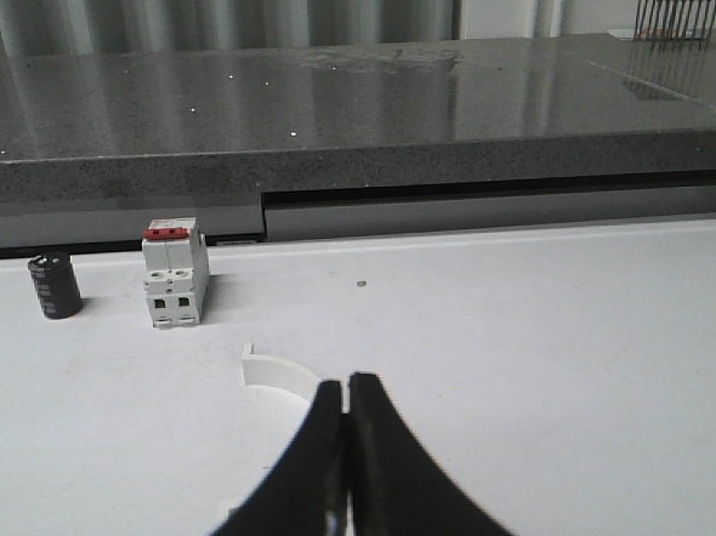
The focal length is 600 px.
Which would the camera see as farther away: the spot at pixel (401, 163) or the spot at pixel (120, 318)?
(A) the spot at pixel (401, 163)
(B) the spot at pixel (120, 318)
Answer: A
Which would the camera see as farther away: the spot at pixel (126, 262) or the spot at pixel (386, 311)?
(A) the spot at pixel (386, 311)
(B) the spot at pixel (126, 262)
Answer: B
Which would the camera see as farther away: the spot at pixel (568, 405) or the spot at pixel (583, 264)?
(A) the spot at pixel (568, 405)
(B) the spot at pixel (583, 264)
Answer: B
